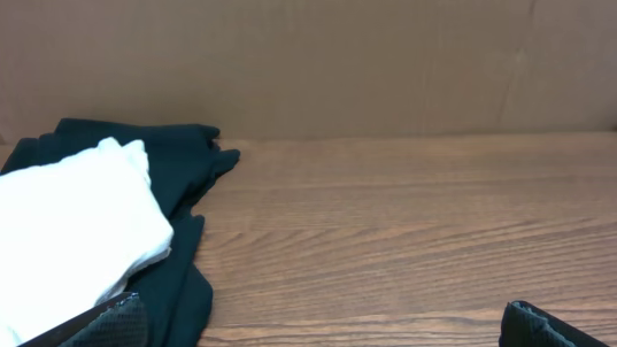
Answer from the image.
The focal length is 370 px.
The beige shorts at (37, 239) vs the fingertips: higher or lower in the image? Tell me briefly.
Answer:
The beige shorts at (37, 239) is higher in the image.
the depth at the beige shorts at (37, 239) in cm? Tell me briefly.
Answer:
Roughly 32.0cm.
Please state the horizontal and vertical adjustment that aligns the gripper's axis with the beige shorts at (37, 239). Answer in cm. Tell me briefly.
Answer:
Go 25.0cm left and 11.2cm down.
